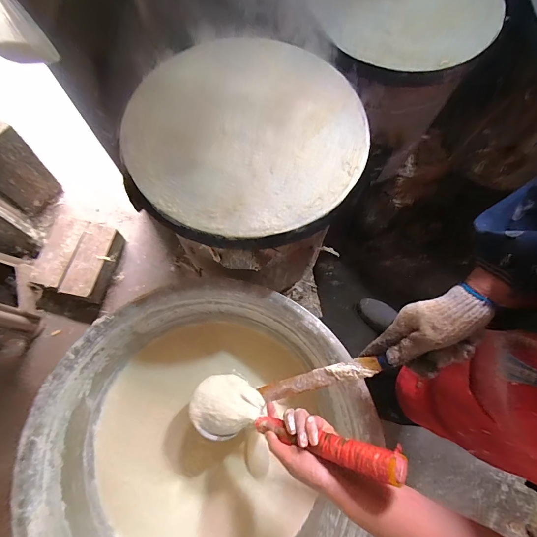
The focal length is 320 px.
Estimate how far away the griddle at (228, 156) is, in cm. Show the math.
Edge pixels: (119, 142), (369, 142)
Physical size ≈ 39.8 cm
Size in the image = 369 − 119 = 250 px
Depth = focal length × physical size ÷ size in the image = 320 × 39.8 ÷ 250 = 50.9 cm
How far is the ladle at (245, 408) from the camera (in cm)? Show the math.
Edge pixels: (195, 389), (402, 485)
Physical size ≈ 32.5 cm
Size in the image = √((402 − 195)² + (485 − 389)²) = 228 px
Depth = focal length × physical size ÷ size in the image = 320 × 32.5 ÷ 228 = 45.6 cm
